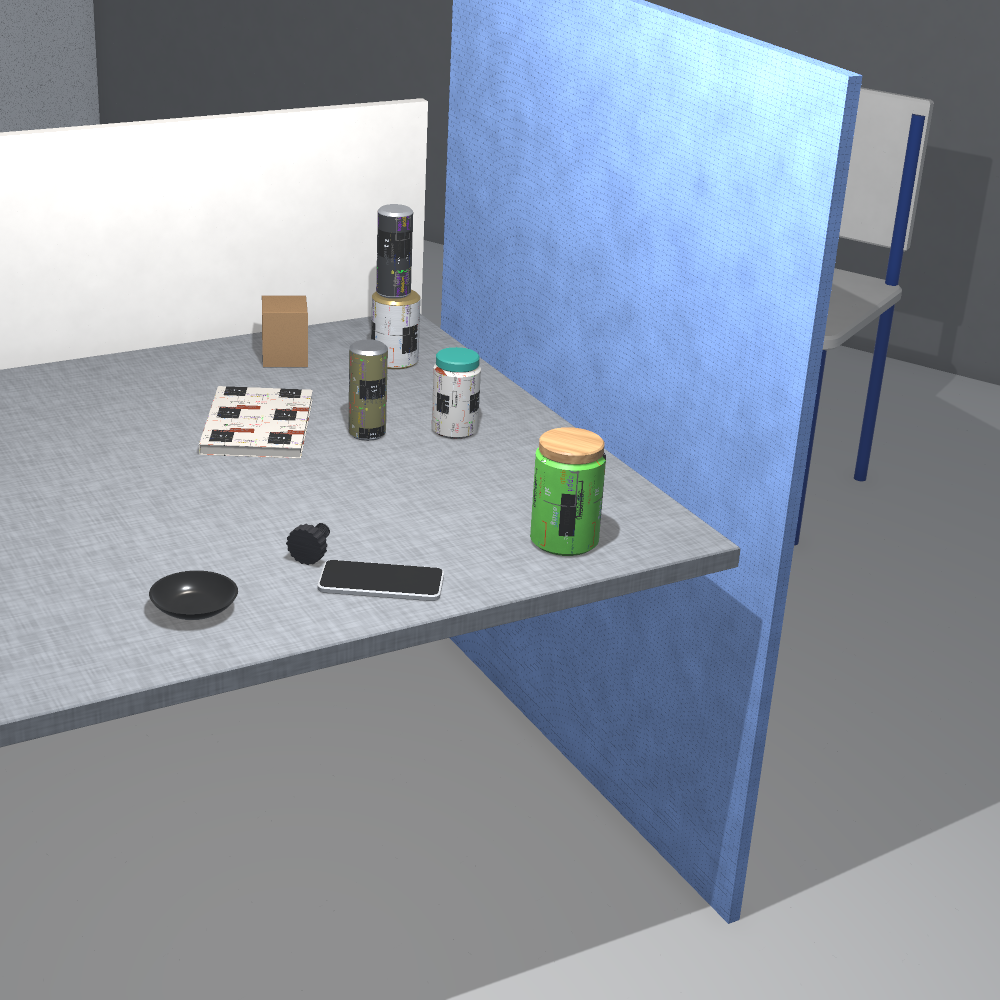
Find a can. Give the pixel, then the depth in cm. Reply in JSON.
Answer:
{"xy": [397, 328], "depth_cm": 258.8}

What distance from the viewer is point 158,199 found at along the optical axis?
8.379ft

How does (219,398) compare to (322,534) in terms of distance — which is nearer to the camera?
(322,534)

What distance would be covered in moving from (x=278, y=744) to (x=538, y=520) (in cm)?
88.7

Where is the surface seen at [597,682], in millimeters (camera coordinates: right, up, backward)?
(152, -285, -2666)

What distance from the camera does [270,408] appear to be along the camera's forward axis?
2.428 meters

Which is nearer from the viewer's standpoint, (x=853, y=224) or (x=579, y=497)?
(x=579, y=497)

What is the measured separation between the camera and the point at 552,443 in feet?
6.797

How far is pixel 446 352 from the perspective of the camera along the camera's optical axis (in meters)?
2.382

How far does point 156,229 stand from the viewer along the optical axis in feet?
8.439

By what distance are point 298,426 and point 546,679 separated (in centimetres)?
69.1

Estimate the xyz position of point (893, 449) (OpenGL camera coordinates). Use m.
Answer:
(0.916, 0.118, -3.971)

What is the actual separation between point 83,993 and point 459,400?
0.943 metres

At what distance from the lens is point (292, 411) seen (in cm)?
242.2

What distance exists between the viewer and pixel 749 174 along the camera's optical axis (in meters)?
2.100

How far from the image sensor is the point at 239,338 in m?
2.704

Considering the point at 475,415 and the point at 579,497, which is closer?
the point at 579,497

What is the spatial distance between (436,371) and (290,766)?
75.5 cm
